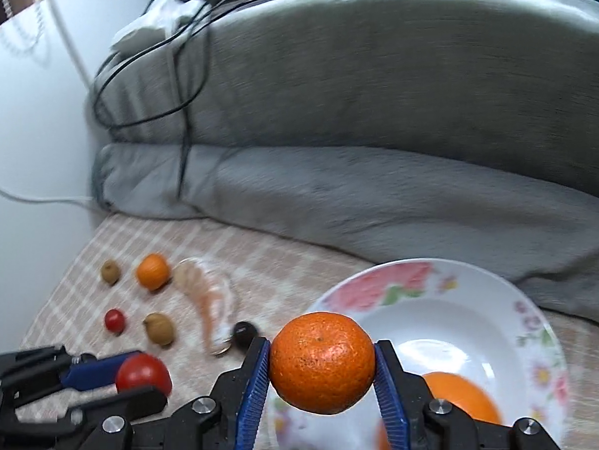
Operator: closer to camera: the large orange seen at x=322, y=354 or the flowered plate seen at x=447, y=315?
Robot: the large orange
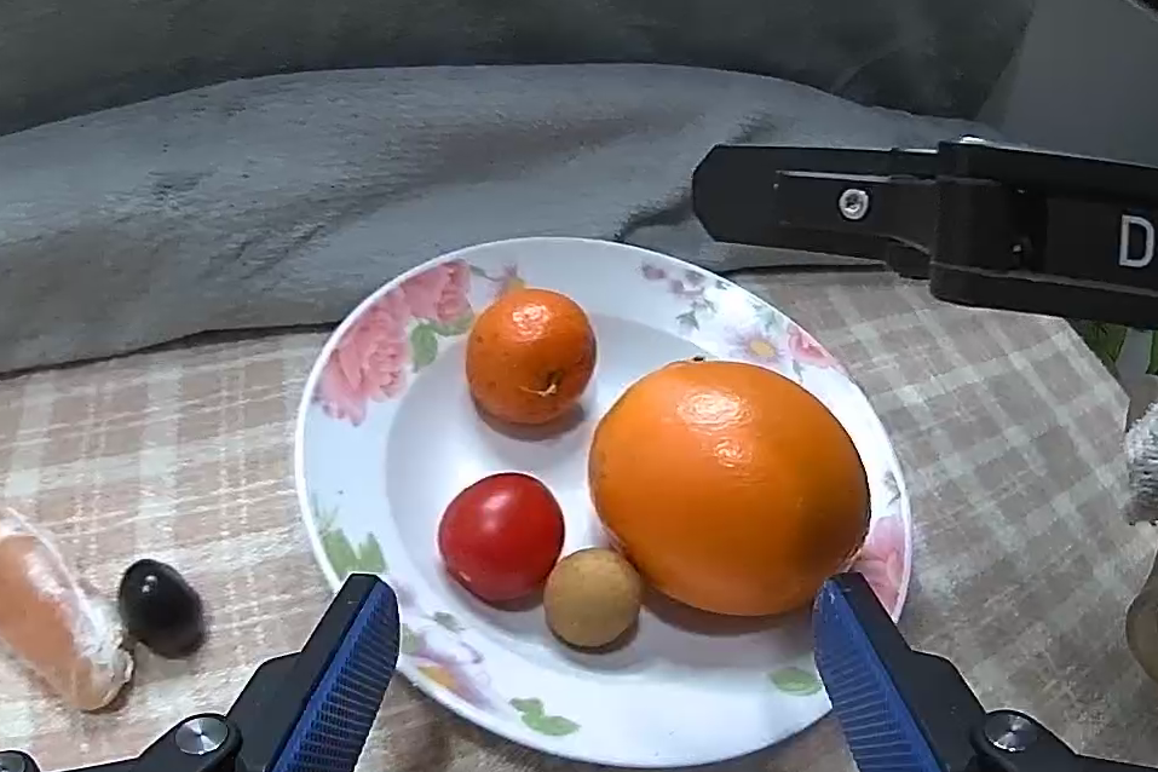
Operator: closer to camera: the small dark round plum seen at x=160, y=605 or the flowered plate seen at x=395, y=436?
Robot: the small dark round plum
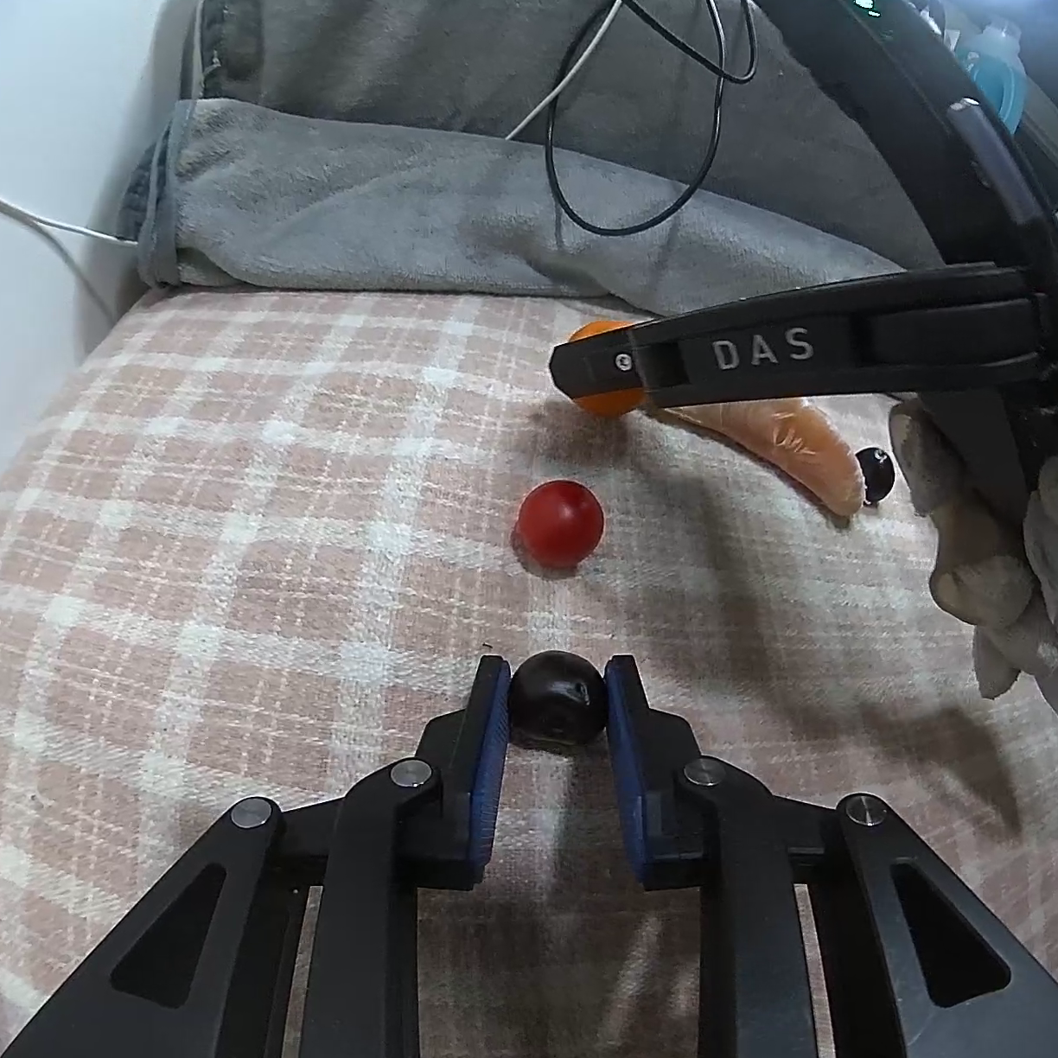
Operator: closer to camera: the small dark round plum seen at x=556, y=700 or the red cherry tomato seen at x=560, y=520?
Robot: the small dark round plum
